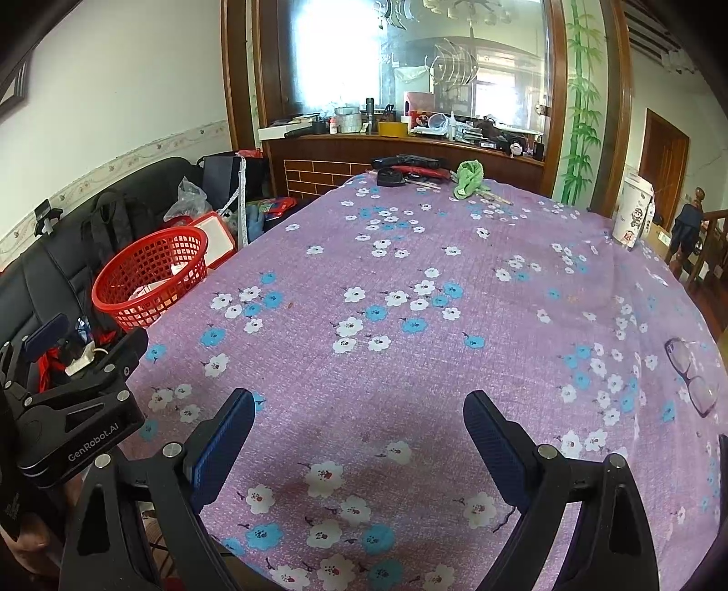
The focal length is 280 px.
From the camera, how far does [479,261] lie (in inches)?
13.77

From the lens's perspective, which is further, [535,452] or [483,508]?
[483,508]

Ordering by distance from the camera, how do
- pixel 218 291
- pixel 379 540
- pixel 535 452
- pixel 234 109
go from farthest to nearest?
pixel 234 109
pixel 218 291
pixel 379 540
pixel 535 452

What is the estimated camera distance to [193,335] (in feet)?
0.841

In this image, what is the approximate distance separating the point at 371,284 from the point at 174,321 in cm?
23.2

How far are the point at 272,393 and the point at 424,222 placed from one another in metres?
0.367

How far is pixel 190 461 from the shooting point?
6.2cm

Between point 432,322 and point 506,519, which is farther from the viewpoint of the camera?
point 432,322

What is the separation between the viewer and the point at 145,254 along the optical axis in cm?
38.1

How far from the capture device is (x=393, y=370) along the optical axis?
0.226 meters

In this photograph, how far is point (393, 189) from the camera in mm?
585

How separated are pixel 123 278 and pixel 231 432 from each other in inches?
18.05

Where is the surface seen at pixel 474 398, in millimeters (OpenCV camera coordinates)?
(46, 34, 101)

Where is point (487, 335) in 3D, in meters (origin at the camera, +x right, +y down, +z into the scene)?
(0.125, 0.021, 0.251)

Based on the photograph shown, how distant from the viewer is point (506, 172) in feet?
2.428

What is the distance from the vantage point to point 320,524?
129 millimetres

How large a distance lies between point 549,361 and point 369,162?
940mm
